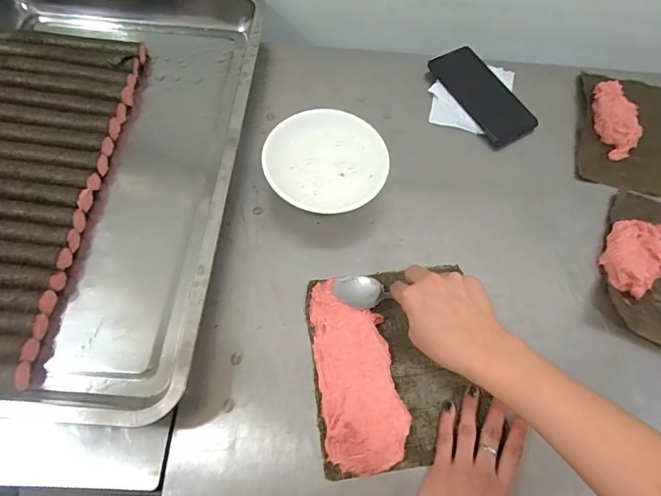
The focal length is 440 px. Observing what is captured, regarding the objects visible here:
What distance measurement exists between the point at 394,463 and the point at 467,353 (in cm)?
14.0

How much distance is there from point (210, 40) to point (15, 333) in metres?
0.462

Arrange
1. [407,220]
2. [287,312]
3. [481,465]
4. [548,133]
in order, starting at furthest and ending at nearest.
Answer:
[548,133] → [407,220] → [287,312] → [481,465]

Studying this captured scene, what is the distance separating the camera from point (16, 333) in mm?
438

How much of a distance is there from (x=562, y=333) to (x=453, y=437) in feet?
0.572

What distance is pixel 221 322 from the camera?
0.471 metres

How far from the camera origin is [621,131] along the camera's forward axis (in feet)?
1.908

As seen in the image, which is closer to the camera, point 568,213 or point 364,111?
point 568,213

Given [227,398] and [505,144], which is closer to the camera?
[227,398]

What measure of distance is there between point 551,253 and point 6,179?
2.095 ft

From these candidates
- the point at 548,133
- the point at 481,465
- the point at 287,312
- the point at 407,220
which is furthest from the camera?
the point at 548,133

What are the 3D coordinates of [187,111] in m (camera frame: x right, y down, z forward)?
(-0.190, -0.182, 0.592)

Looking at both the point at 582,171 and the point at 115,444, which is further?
the point at 582,171

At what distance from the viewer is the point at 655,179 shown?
0.573 meters

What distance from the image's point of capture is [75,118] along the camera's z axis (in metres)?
0.554

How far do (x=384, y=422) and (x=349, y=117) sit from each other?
1.145 feet

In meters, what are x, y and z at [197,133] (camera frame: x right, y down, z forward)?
(-0.173, -0.150, 0.580)

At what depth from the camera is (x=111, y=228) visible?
52.5cm

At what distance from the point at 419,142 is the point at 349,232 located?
17.3 centimetres

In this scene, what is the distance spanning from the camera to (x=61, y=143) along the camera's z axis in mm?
537

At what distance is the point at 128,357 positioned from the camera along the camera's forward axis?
451mm

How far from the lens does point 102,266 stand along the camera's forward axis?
19.78 inches

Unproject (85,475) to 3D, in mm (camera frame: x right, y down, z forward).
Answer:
(-217, 202, 398)
